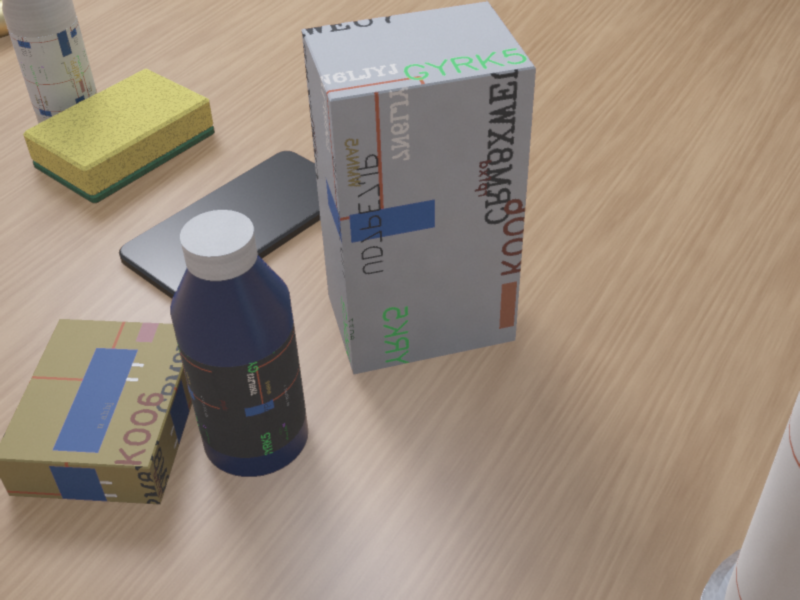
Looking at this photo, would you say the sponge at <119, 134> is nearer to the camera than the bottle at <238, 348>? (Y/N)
N
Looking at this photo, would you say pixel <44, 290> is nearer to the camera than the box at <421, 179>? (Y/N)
N
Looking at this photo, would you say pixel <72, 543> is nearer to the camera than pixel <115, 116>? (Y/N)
Y
